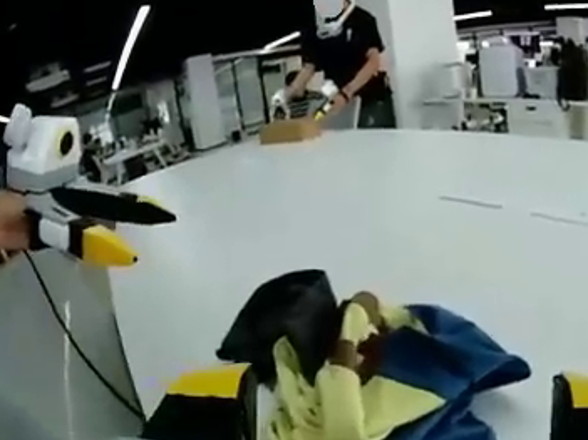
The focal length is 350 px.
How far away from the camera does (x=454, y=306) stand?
1.080 ft

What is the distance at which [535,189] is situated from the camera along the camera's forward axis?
1.775 ft

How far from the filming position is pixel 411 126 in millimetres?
2924

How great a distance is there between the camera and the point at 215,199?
0.96 m

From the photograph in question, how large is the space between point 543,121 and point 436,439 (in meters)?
2.41

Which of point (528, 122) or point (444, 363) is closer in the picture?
point (444, 363)

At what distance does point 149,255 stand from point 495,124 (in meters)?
2.74

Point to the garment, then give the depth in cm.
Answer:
[371, 419], 18.8 cm

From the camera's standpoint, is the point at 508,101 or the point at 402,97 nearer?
the point at 508,101

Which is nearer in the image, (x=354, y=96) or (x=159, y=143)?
(x=354, y=96)

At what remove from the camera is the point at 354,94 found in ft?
5.70

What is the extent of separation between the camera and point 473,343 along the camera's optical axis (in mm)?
206

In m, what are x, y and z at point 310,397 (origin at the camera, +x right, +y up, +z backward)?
(0.005, -0.118, -0.218)

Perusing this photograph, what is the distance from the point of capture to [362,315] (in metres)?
0.24

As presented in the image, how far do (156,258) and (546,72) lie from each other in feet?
8.08

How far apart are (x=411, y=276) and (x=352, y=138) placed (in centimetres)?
106.7

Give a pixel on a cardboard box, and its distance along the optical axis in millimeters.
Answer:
[282,129], 1621 millimeters

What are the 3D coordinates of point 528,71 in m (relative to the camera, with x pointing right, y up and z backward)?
(1.567, 1.064, -1.912)

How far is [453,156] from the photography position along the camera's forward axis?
2.809 ft
